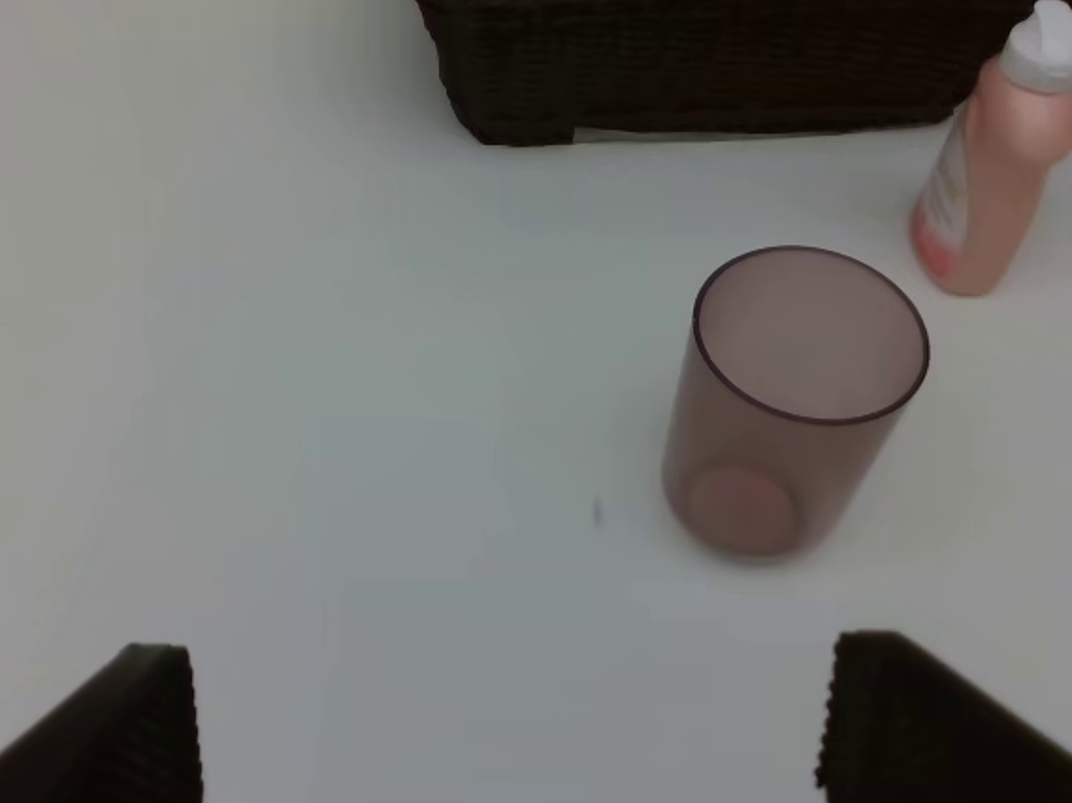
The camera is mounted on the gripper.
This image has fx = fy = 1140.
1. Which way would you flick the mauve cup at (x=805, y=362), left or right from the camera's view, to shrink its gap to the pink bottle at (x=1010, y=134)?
right
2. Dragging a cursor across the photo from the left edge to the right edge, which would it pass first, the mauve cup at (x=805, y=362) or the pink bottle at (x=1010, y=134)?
the mauve cup
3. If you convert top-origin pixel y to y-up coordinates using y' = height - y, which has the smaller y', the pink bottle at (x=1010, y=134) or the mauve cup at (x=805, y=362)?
the mauve cup
